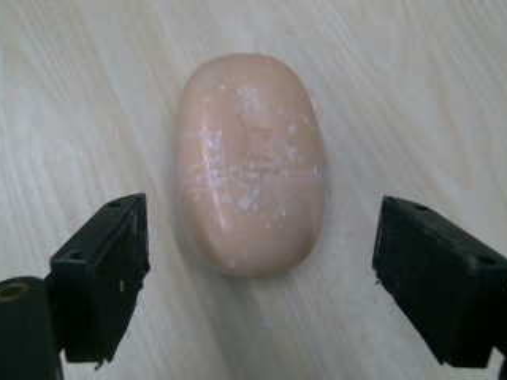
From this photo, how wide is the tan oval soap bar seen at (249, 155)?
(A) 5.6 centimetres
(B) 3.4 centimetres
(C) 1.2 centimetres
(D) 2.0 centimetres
A

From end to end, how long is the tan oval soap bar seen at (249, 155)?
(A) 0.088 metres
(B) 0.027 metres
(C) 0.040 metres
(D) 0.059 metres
A

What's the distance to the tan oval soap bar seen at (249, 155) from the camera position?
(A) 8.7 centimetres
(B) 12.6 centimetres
B

